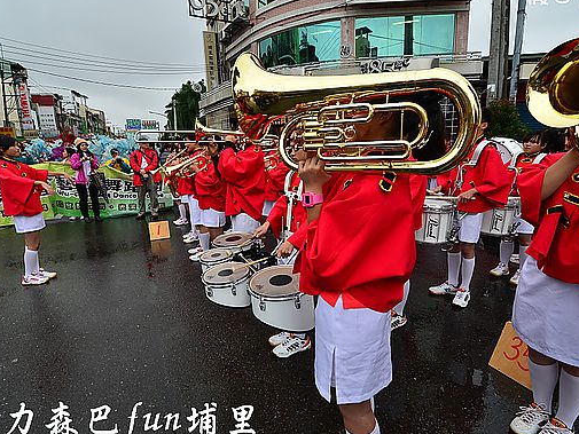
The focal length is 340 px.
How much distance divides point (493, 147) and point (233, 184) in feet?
10.7

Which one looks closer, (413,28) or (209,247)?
(209,247)

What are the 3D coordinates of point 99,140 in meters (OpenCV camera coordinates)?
(-6.98, -2.83, 12.60)

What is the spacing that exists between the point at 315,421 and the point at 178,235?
19.8 feet

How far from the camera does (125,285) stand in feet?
16.8

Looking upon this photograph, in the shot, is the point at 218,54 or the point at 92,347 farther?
the point at 218,54

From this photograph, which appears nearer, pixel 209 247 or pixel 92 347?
pixel 92 347

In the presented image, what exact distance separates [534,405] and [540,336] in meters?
0.66

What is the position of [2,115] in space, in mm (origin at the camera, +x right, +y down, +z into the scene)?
(-35347, -12609, 42449)

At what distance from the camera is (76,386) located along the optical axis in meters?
2.99

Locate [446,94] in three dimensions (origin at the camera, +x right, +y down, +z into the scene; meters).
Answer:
(0.70, -0.55, 1.50)

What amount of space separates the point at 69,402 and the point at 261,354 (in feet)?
5.22

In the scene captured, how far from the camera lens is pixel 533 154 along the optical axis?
432cm

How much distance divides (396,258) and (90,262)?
6.13 m

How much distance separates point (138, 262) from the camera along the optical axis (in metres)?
6.08

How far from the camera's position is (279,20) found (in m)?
20.3

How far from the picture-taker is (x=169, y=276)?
5418 millimetres

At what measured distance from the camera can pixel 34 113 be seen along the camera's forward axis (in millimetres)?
48817

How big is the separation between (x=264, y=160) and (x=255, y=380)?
10.3 feet

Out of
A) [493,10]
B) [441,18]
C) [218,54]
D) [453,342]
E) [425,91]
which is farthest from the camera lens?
[218,54]

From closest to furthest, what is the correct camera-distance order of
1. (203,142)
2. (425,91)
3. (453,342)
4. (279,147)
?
(425,91)
(279,147)
(453,342)
(203,142)

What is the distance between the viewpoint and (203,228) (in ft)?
19.8

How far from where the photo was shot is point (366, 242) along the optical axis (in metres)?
1.53
